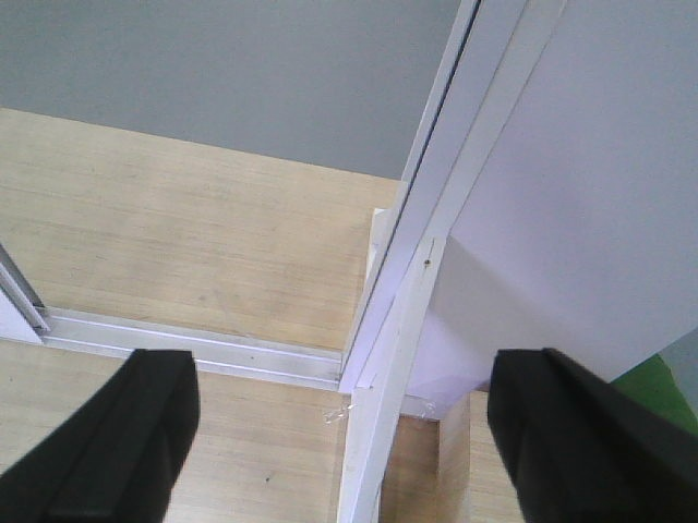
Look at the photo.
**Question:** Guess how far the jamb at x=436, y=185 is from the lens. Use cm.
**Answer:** 55.7 cm

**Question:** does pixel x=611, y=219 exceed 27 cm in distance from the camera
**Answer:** yep

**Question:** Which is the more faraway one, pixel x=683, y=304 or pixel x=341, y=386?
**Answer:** pixel x=341, y=386

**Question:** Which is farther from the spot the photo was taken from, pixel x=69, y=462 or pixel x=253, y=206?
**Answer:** pixel x=253, y=206

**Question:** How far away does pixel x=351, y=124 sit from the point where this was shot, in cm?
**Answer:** 150.3 cm

